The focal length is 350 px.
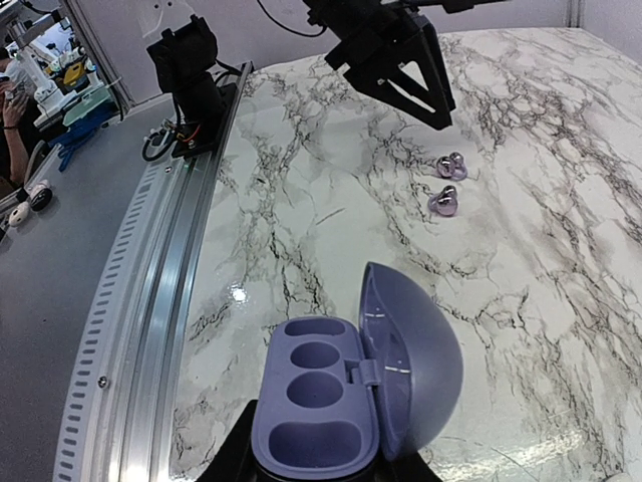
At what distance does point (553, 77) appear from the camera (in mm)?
364

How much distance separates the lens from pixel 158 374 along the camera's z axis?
0.233 m

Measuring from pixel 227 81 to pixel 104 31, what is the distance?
0.304 m

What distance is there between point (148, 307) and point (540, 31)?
76.4 centimetres

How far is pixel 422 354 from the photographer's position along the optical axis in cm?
6.1

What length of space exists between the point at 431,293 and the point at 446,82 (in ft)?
0.581

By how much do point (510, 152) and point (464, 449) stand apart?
26.4 centimetres

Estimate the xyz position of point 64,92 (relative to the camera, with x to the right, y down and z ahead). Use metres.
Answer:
(-0.972, -0.571, 1.034)

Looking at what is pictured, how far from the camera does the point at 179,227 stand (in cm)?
33.7

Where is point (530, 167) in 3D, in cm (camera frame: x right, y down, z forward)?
(20.1, -6.6, 27.2)

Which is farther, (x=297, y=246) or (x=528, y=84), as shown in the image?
(x=528, y=84)

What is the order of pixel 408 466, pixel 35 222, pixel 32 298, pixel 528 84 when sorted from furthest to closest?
pixel 35 222 > pixel 528 84 > pixel 32 298 > pixel 408 466

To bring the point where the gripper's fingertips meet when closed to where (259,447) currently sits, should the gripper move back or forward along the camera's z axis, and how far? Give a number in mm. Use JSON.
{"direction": "back", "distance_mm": 33}

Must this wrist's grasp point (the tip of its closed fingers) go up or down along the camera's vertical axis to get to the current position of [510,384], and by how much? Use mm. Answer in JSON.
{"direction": "down", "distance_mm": 34}

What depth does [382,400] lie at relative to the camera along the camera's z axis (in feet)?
0.226

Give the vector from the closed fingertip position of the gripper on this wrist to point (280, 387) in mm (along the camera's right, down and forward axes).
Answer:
(-9, -16, -16)

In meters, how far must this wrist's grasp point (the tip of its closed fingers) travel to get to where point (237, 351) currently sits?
0.149

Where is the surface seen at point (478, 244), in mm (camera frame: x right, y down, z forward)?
(123, 4, 237)

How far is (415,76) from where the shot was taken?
0.391m

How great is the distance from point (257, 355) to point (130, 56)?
0.668 meters

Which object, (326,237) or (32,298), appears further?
(32,298)

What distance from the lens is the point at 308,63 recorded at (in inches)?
21.46

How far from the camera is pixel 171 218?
1.154ft

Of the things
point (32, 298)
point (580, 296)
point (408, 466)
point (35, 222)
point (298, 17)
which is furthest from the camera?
point (298, 17)

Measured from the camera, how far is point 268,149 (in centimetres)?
38.7

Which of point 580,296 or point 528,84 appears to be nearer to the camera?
point 580,296

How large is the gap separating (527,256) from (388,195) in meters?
0.126
